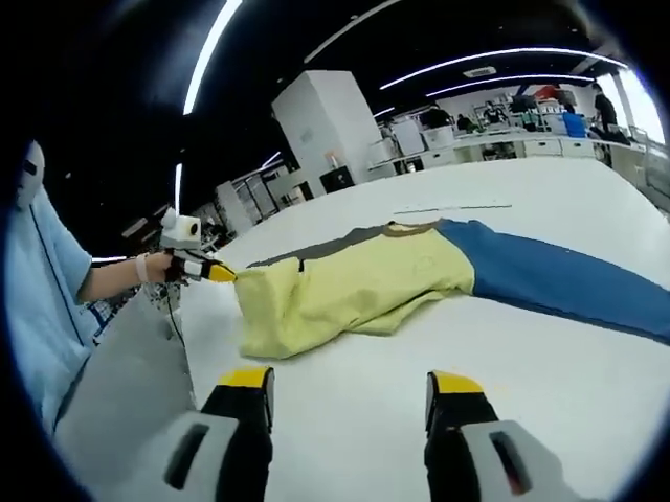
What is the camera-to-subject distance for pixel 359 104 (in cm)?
272.3

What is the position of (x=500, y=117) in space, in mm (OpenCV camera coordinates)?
(3805, -3751, 3478)

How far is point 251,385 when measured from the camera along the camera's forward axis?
0.078m

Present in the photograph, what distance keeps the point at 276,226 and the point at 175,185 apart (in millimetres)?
4632

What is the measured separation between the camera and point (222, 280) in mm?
345

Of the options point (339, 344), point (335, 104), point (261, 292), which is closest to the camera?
point (339, 344)

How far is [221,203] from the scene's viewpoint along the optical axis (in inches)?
189.77

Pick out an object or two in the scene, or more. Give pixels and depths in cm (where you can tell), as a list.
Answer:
- garment (345, 288): 27.9 cm
- blue sleeve (565, 277)

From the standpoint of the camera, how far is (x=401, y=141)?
2.191 metres

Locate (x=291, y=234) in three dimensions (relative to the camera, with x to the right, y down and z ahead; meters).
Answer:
(-0.210, -0.131, 0.818)

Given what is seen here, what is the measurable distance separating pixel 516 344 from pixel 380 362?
0.125 m

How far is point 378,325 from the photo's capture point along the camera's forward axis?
22.2 centimetres

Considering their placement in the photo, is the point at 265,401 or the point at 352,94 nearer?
the point at 265,401

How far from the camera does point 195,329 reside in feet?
1.364

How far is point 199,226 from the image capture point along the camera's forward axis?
368 mm

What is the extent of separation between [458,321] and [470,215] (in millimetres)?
272

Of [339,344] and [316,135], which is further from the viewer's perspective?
[316,135]

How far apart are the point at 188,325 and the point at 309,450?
1.631ft
